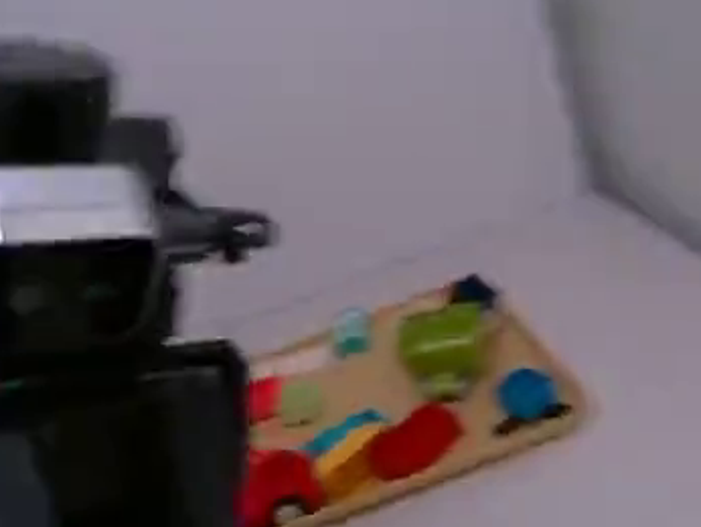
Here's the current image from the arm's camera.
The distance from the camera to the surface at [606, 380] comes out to 587 millimeters.
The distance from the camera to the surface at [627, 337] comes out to 628 millimeters.
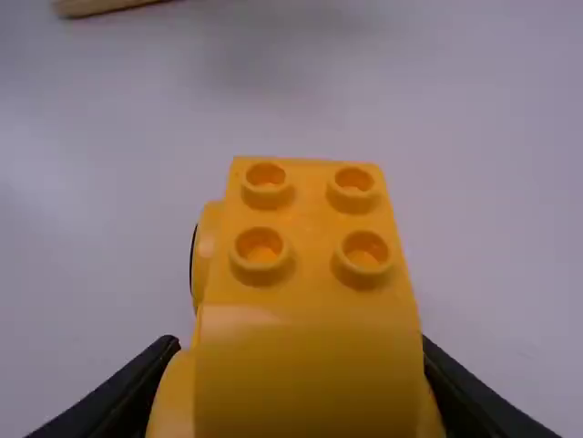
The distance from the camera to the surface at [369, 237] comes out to 67 millimeters.
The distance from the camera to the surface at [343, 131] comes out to 199 millimeters.
